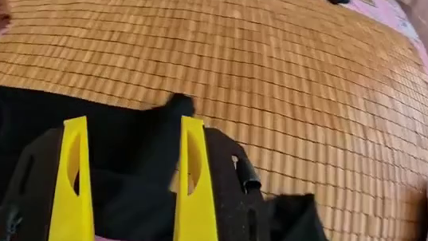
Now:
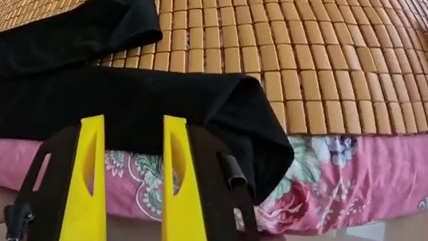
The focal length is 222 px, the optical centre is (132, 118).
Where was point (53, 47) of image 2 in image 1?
[127, 126]
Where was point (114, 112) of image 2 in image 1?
hidden
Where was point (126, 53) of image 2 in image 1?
hidden
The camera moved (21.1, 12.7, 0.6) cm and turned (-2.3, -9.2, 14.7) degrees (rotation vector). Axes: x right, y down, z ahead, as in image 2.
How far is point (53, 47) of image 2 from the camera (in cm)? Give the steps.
Same point in image 1: (127, 126)
Lens distortion: too large to triangulate
Depth by eye ≈ 40.1 cm
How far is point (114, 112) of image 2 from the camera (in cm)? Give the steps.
Same point in image 1: hidden, so can't triangulate
Depth by eye ≈ 27.8 cm
